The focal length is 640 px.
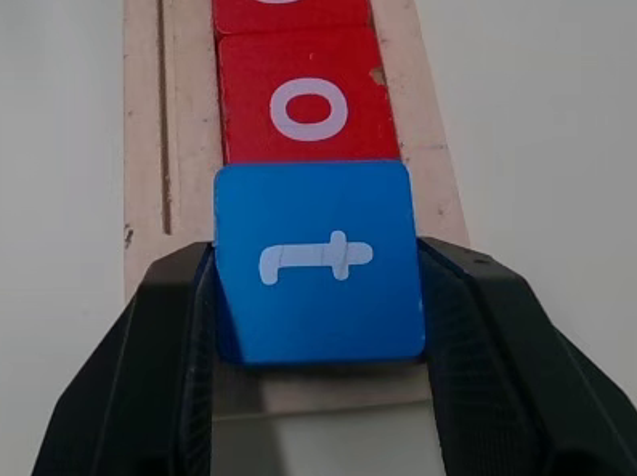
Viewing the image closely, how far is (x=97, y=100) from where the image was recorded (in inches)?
5.07

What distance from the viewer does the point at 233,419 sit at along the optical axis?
0.341 feet

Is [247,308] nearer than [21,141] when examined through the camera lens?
Yes

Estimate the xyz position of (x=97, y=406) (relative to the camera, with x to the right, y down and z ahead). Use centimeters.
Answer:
(-2.3, 1.7, 6.3)

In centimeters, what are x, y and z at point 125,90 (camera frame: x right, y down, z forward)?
(-3.8, -2.9, 12.0)

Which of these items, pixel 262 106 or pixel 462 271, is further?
pixel 262 106

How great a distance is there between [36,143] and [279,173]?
61 mm

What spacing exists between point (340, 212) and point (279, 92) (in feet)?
0.10

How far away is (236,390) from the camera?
0.10m

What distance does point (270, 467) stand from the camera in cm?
10.4

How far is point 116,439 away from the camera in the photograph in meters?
0.06

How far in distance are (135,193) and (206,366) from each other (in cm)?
4.8

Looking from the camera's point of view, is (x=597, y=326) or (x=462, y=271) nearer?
(x=462, y=271)

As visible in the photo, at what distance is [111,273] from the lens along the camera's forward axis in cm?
11.6

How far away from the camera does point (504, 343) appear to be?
0.07 m

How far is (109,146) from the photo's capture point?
125 mm

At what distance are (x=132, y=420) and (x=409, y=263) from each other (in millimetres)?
47

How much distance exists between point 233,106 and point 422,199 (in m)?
0.04

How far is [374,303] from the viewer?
0.303 feet

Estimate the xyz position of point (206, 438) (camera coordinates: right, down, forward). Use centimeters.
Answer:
(-1.3, 2.4, 7.6)

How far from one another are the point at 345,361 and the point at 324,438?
0.071ft
